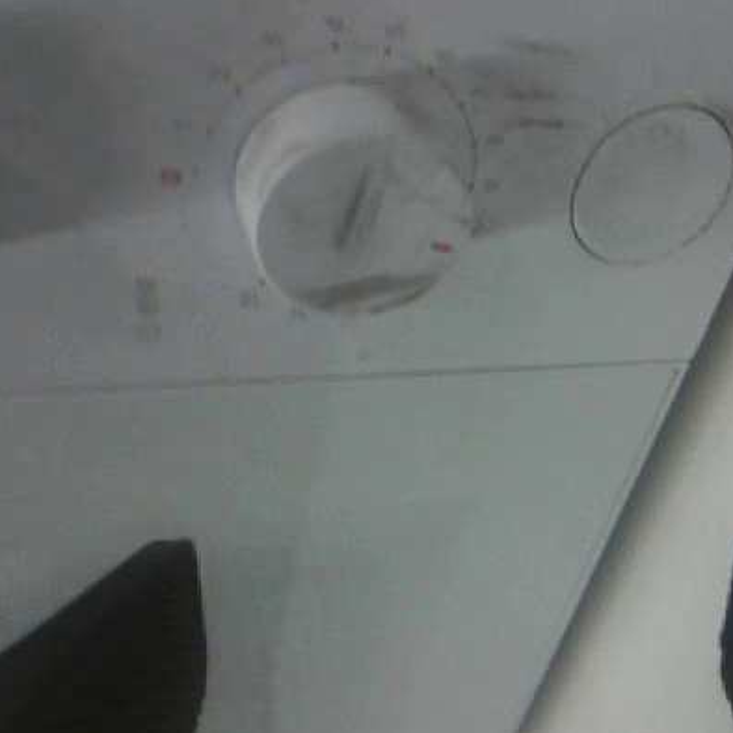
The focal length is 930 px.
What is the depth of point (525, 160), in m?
0.17
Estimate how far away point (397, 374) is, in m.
0.20
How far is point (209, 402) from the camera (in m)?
0.18
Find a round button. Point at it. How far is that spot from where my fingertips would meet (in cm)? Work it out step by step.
Where the fingertips would meet: at (461, 607), depth ≈ 12.0 cm
Round button: at (652, 186), depth ≈ 18.4 cm
Forward = object depth − fingertip depth = 18.4 − 12.0 = 6.4 cm
Right of the fingertips ≈ 3.8 cm
Down from the fingertips ≈ -6.7 cm
Straight-line distance = √(forward² + right² + down²) = √(6.4² + 3.8² + (-6.7)²) = 10.0 cm
